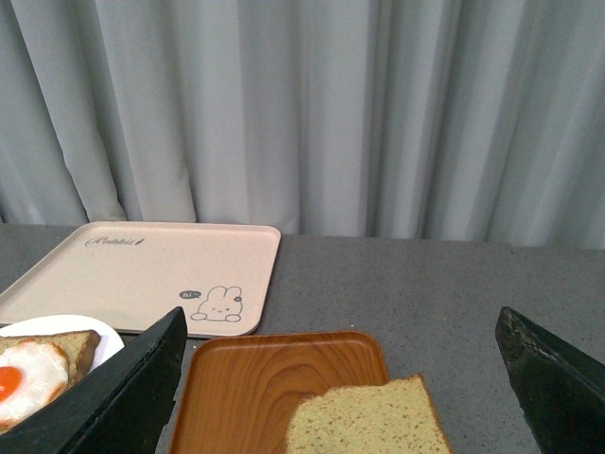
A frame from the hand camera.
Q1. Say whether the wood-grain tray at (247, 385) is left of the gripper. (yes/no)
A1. Yes

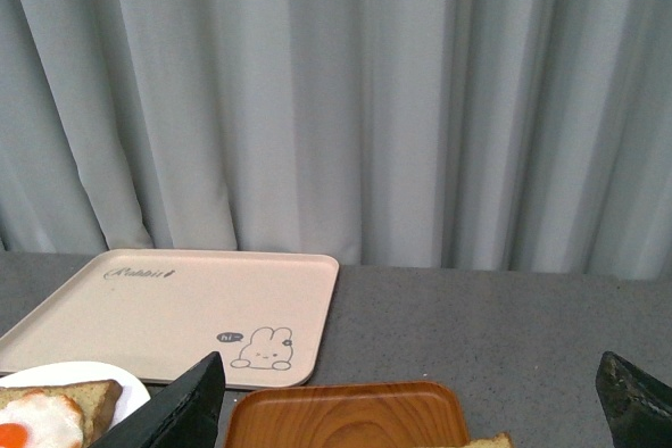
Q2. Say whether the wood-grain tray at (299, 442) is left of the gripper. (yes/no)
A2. Yes

